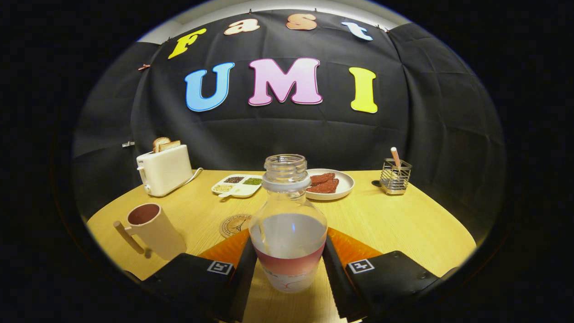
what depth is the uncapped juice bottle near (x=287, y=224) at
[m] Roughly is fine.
0.09 meters
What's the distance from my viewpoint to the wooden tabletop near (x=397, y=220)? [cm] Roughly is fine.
24 centimeters
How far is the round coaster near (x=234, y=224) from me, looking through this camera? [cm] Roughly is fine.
24 centimeters
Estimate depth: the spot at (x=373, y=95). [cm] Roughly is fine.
60 centimeters
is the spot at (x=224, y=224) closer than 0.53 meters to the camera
yes
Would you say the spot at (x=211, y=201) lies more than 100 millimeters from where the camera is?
yes
